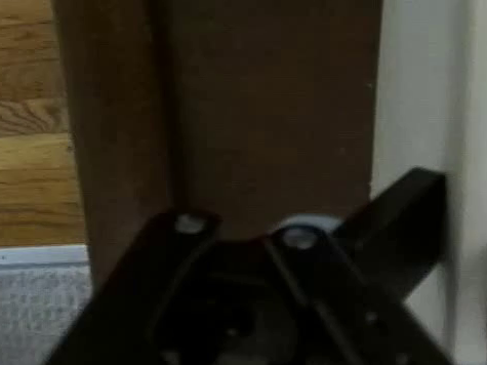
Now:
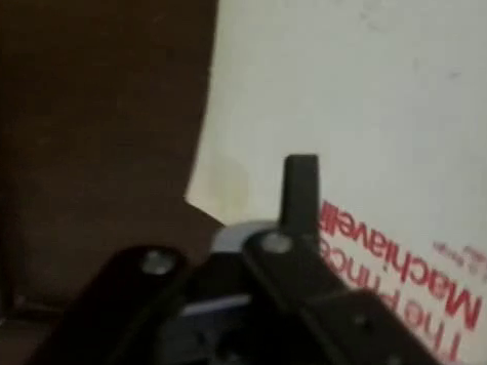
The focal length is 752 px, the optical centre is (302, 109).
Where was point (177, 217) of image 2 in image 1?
hidden
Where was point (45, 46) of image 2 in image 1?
[243, 180]
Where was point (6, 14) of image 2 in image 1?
[209, 155]
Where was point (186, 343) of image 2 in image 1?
on the gripper
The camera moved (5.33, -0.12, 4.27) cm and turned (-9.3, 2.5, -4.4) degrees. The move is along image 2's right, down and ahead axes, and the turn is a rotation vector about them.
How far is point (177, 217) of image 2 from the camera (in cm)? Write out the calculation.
In image 1: hidden, so can't triangulate
Depth ≈ 28.0 cm
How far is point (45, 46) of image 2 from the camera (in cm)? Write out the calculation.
In image 1: (243, 180)
Lens distortion: small
With the camera's turn undone = (243, 180) rotated by (9.3, -2.5, 4.4) degrees = (209, 52)
Disparity in x = 209 - 45 = 164 px
Pixels from centre = 209 - 302 = -93 px
Depth = (focal length * move right - pixels from centre * move ahead) / disparity = (752 * 5.33 - (-93) * 4.27) / 164 = (4008.16 - (-397.11)) / 164 = 4405.27 / 164 = 26.9 cm
